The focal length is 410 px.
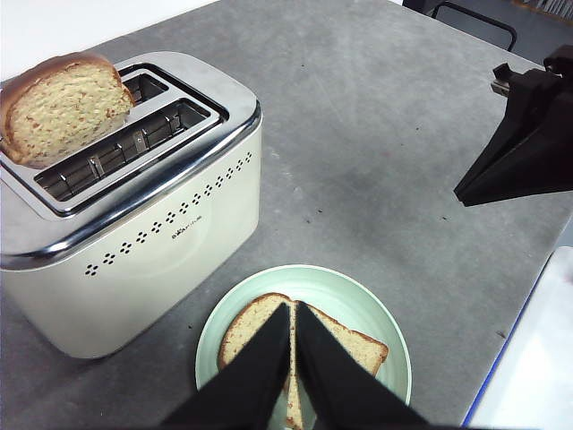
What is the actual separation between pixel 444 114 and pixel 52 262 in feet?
2.106

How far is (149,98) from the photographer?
15.28 inches

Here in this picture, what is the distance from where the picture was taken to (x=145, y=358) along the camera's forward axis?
396 millimetres

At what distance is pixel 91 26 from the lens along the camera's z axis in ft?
2.381

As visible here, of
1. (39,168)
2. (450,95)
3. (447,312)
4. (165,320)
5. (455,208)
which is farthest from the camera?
(450,95)

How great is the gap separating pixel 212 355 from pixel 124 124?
23.2 centimetres

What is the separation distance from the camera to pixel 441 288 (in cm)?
47.8

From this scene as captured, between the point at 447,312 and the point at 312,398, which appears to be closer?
the point at 312,398

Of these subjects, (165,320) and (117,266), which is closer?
(117,266)

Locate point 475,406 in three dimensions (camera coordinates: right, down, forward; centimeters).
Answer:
(17.6, 18.4, 39.3)

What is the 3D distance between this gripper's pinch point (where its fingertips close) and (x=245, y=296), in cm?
32.1

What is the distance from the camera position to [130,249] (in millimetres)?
303

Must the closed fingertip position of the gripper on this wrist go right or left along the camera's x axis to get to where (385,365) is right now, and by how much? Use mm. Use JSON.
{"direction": "right", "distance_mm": 90}

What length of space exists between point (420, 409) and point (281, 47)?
2.209 feet

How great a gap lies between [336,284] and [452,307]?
0.135m

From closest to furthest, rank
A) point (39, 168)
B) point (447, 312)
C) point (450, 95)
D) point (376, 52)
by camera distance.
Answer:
point (39, 168) < point (447, 312) < point (450, 95) < point (376, 52)

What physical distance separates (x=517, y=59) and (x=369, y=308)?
2.317 ft

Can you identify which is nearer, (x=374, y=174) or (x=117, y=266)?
(x=117, y=266)

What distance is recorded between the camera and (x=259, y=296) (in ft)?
1.416

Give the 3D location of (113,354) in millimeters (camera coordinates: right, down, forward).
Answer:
(-174, 135, 396)

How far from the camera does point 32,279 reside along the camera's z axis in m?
0.263

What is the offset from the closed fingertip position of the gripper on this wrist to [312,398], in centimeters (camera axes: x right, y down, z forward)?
(0.3, 1.0, -3.4)

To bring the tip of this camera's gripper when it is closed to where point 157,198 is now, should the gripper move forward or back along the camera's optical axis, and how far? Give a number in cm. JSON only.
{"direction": "forward", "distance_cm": 17.3}

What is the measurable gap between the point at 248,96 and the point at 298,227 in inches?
7.72

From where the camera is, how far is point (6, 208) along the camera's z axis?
10.61 inches

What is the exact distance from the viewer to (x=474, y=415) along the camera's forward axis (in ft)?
1.271

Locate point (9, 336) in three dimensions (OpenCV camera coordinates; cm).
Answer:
(-27.7, 11.8, 39.7)
